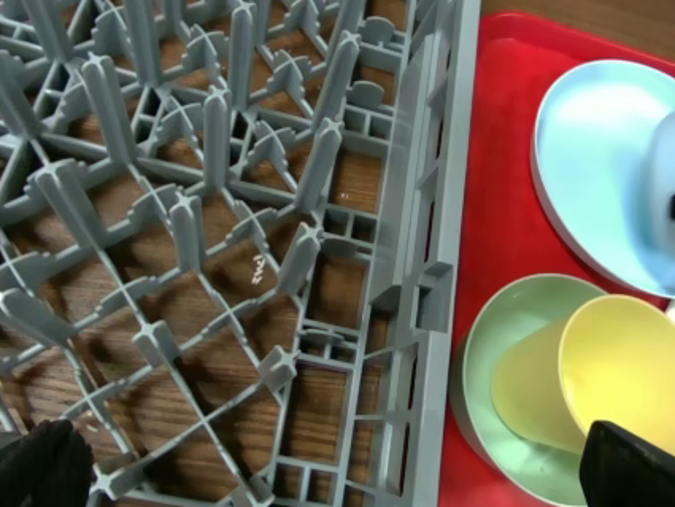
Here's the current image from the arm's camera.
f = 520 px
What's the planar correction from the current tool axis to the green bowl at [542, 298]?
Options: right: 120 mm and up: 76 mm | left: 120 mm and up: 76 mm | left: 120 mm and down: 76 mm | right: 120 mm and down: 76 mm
right: 120 mm and down: 76 mm
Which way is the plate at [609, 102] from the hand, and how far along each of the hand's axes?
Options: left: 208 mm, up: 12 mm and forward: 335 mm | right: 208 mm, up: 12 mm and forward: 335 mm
right: 208 mm, up: 12 mm and forward: 335 mm
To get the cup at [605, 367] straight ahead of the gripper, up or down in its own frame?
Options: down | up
down
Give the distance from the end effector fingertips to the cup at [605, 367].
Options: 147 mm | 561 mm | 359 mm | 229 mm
229 mm
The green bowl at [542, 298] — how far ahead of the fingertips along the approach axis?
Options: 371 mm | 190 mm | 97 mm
190 mm
